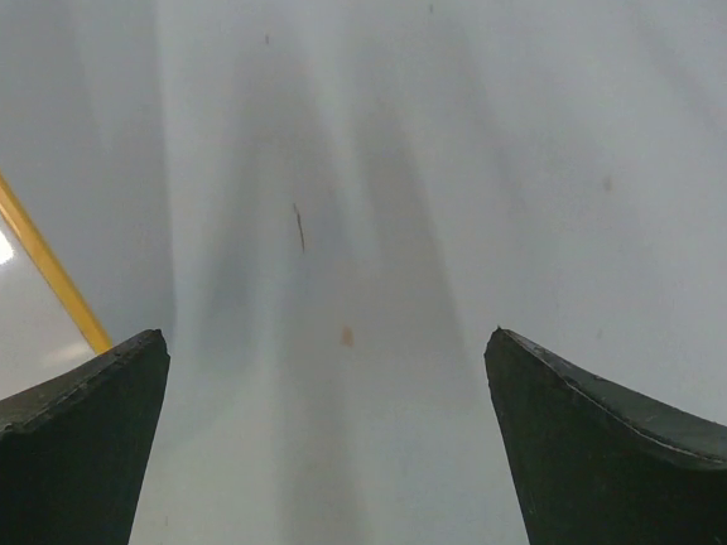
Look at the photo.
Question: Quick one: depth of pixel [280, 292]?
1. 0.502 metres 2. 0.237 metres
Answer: 2

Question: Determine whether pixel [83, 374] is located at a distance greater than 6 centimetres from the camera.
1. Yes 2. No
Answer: 1

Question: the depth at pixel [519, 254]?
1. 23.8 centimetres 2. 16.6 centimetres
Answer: 1

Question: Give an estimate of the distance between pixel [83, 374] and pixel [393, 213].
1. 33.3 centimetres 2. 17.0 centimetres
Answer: 2

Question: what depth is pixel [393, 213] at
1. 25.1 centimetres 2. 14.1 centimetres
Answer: 1

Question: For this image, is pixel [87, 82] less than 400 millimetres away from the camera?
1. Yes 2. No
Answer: 1

